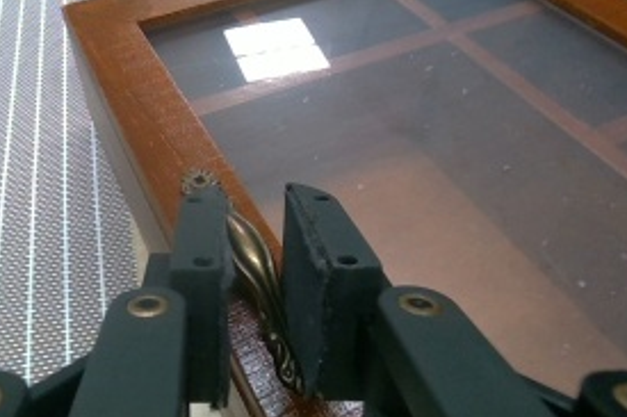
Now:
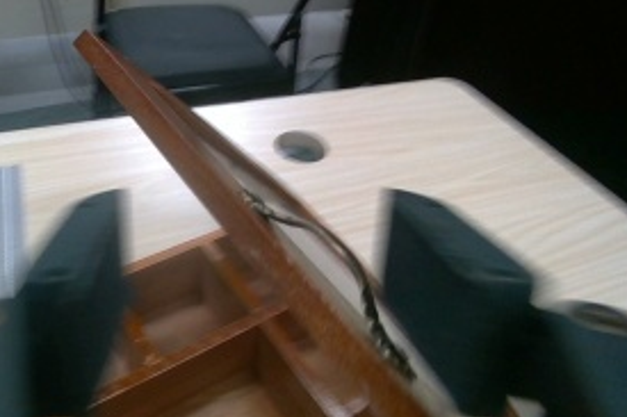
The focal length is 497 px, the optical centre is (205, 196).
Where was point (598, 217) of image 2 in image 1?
out of view
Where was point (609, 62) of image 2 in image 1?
out of view
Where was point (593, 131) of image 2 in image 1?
out of view
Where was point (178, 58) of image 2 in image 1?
out of view
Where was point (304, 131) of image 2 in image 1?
out of view
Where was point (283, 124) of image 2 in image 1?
out of view
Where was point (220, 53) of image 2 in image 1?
out of view
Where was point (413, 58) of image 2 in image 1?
out of view
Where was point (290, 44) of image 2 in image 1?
out of view
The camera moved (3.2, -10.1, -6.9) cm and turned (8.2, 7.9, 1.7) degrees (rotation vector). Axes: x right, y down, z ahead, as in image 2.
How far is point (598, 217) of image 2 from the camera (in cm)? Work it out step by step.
In image 1: out of view, so can't triangulate
Depth by eye: about 42.8 cm
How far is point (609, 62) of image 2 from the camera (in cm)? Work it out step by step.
In image 1: out of view, so can't triangulate
Depth by eye: about 102.8 cm
